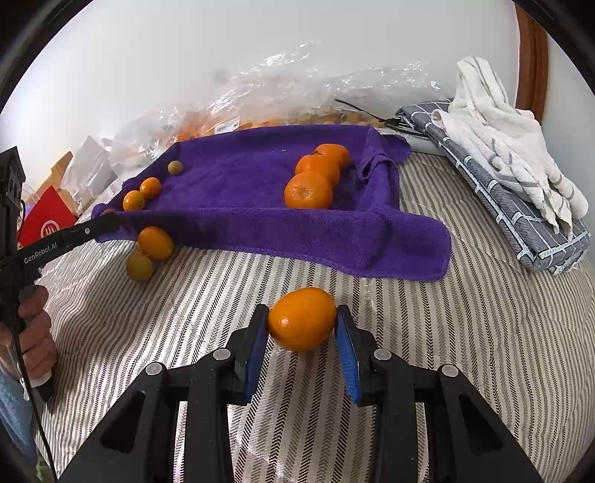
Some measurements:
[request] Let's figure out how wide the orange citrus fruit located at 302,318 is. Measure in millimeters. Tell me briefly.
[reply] It measures about 32 millimetres.
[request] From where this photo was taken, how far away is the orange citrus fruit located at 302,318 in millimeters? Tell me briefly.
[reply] Estimated at 100 millimetres.
